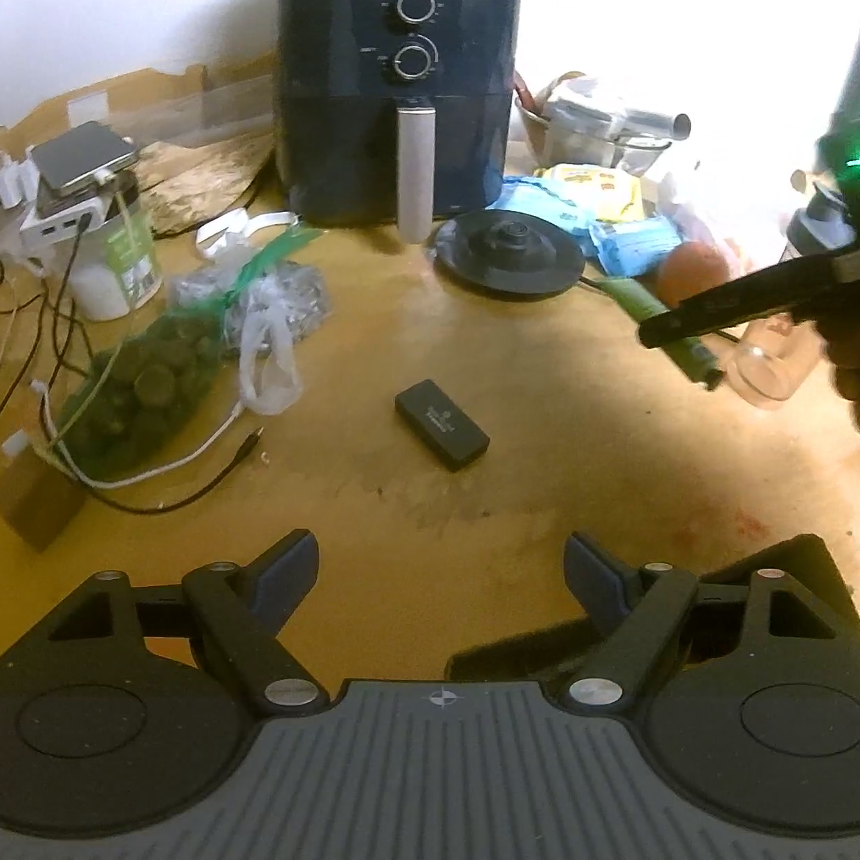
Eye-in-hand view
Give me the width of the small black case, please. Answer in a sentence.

I'd say 3.7 centimeters.

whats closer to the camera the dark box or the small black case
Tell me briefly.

Closer: the dark box

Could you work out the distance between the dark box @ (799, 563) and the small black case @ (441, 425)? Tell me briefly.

roughly 26.0 centimeters

